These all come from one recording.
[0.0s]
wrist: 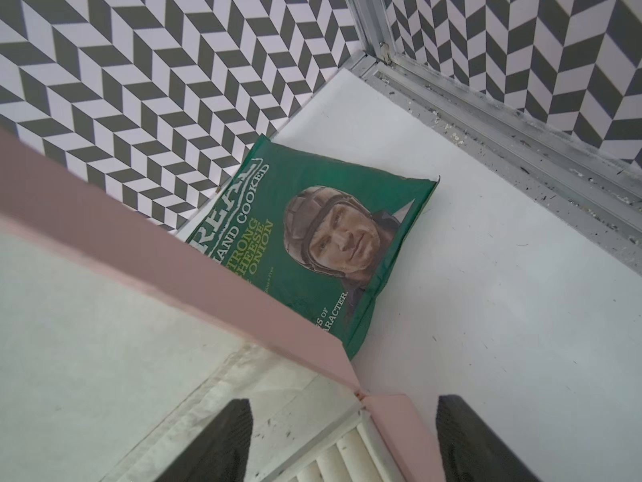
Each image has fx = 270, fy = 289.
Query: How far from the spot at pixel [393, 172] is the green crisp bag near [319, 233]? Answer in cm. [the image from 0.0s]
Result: 9.7
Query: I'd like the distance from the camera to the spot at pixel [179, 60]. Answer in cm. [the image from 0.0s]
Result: 31.5
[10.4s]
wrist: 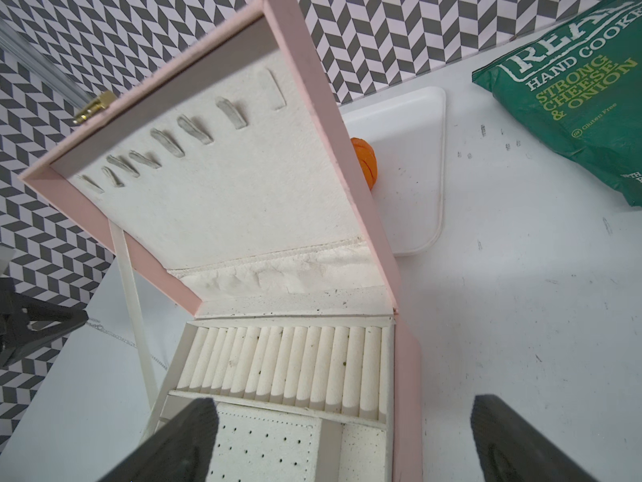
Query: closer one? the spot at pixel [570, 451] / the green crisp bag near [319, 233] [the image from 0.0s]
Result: spot at pixel [570, 451]
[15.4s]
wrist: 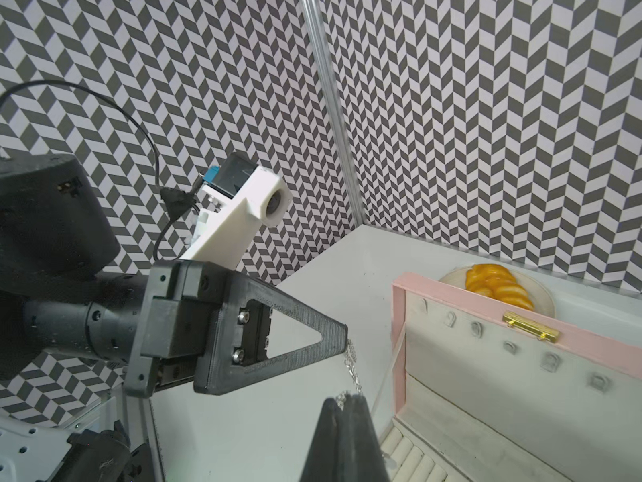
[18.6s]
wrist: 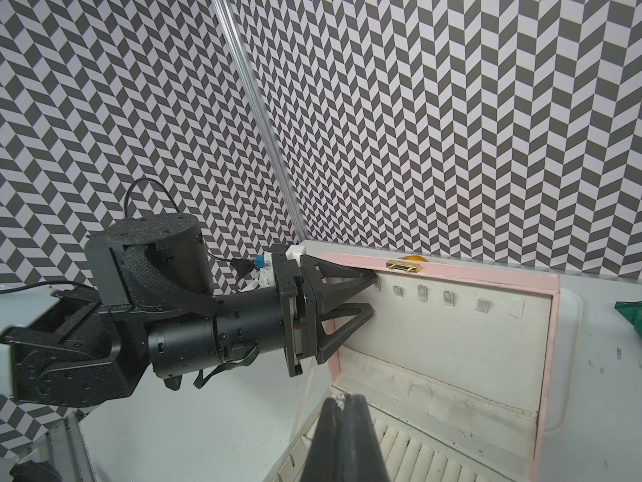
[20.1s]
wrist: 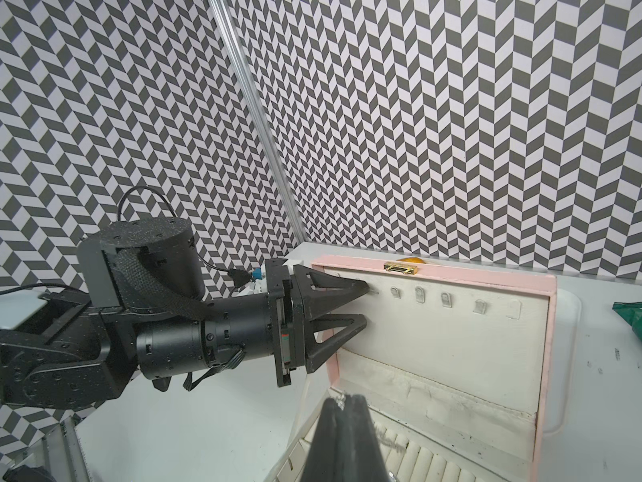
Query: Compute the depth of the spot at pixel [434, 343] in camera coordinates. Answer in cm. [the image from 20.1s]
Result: 25.5
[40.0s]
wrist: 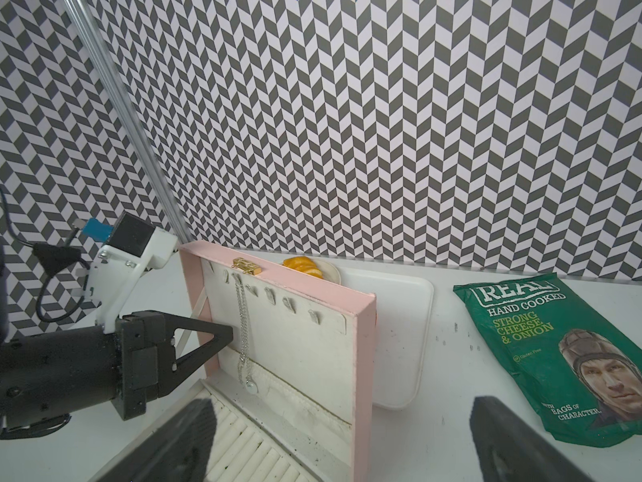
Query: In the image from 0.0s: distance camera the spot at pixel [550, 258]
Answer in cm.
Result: 18.3
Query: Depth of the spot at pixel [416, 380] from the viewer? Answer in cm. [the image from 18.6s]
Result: 28.6
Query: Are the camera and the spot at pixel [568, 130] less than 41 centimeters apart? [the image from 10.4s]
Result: yes
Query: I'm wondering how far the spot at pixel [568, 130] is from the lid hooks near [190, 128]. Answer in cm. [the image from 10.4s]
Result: 33.4
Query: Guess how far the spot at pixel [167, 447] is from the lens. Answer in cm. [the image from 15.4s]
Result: 43.8
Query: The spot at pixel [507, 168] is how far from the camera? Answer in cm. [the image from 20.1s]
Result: 48.7
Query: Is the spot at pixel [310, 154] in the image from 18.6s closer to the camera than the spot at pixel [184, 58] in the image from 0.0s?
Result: no
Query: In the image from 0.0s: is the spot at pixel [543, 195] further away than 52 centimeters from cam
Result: no
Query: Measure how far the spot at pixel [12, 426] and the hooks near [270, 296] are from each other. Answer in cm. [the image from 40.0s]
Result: 17.7
